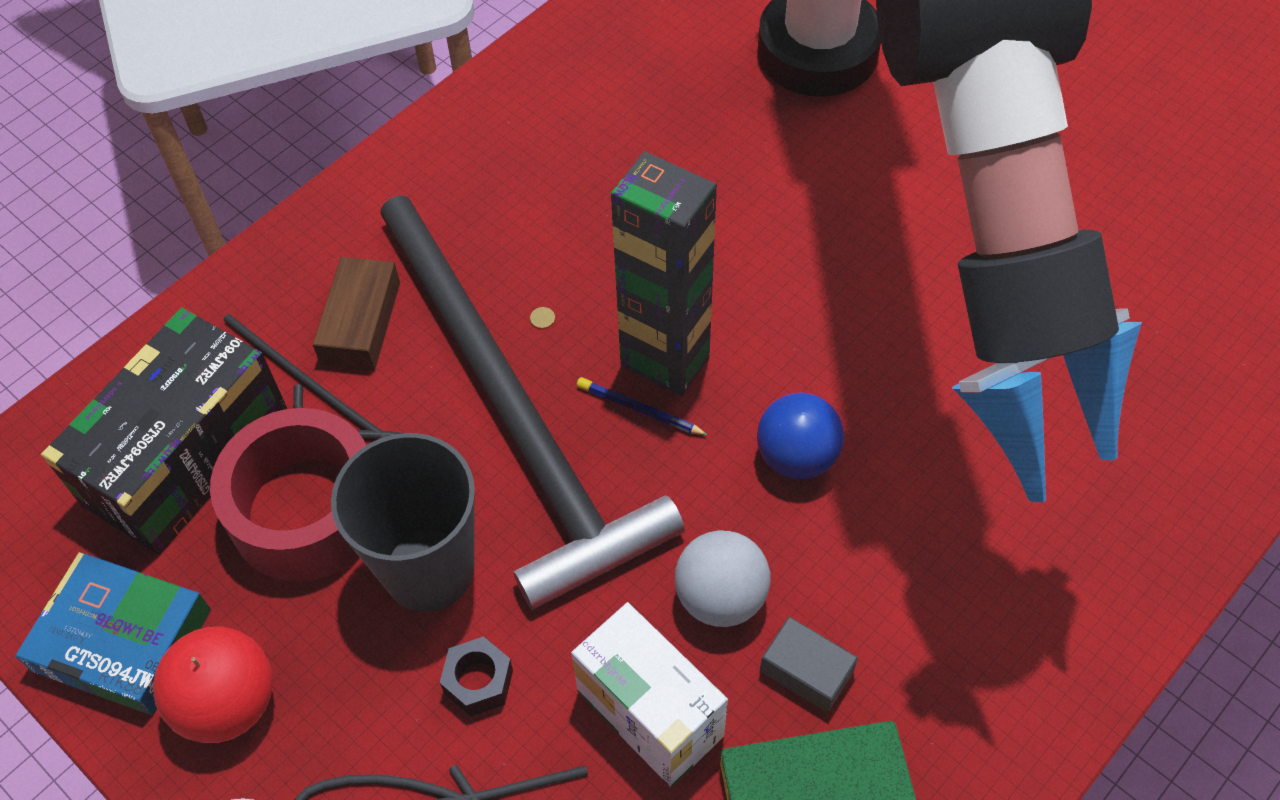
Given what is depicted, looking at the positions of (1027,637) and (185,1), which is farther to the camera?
(185,1)

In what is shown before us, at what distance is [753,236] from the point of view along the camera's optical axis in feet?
3.415

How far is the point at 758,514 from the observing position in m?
0.921

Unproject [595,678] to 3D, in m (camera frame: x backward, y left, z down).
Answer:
(-0.797, 0.025, 0.159)

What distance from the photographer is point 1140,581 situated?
891 millimetres

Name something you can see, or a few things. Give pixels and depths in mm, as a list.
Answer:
- cup (410, 516): 898 mm
- block (357, 313): 979 mm

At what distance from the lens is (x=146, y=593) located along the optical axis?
869mm

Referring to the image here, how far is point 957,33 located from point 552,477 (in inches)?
15.84

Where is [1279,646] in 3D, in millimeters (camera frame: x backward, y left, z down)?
(-1752, -801, 309)

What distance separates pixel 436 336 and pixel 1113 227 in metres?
0.506

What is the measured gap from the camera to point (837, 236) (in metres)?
1.040

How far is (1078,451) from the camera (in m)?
0.941

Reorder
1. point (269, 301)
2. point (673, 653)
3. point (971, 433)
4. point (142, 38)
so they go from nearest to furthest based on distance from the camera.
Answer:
point (673, 653) → point (971, 433) → point (269, 301) → point (142, 38)

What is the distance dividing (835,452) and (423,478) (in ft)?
0.864

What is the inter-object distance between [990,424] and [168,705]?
48.8 cm

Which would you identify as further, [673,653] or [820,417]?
[820,417]

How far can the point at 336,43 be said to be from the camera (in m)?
1.692

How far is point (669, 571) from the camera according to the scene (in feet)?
2.954
